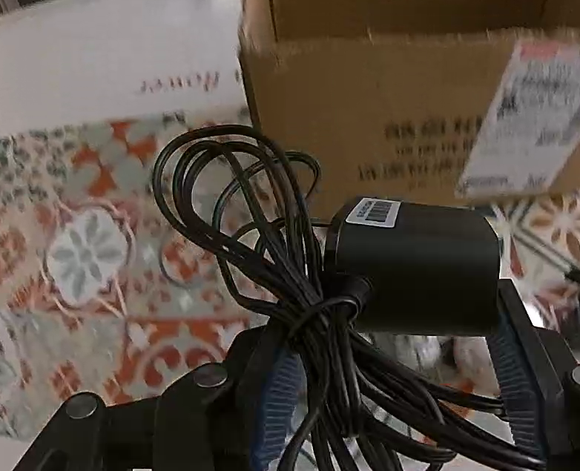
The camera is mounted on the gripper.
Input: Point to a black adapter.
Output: 414,272
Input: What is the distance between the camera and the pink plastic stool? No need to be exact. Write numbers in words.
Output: not in the image
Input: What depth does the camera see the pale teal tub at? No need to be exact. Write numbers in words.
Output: not found
